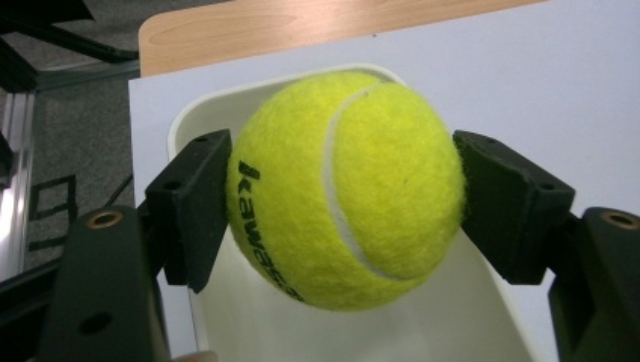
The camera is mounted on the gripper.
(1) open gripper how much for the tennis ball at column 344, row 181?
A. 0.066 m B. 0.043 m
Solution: A
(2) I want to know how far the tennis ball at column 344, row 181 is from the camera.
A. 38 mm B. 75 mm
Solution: B
